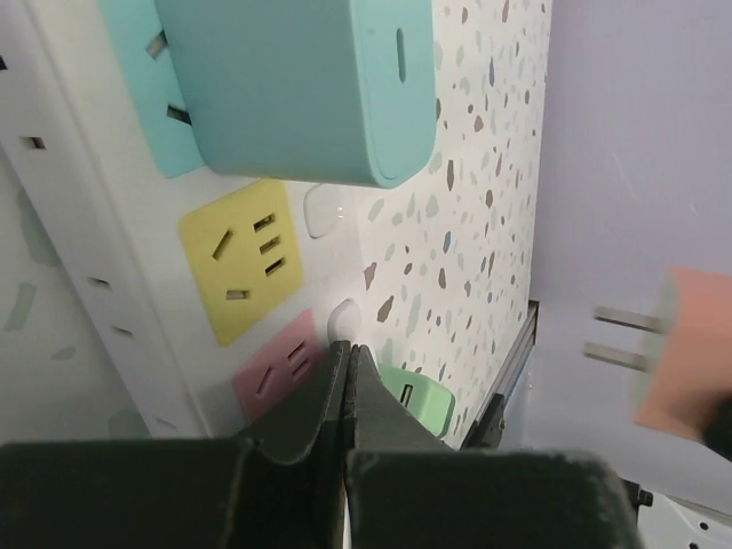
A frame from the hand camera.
**hey which is further back, the surface at (567, 383) or the surface at (697, 388)**
the surface at (567, 383)

**Tell me the distance from the camera to the surface at (37, 329).**
9.9 centimetres

**Does the surface at (286, 134) sit beyond the 3 centimetres mark from the camera? Write 1 for yes and 0 for no.**
1

**Distance of the surface at (623, 474) from the lens?**
71.5 centimetres

**Which one's further back, the surface at (627, 58) or the surface at (119, 420)?**
the surface at (627, 58)

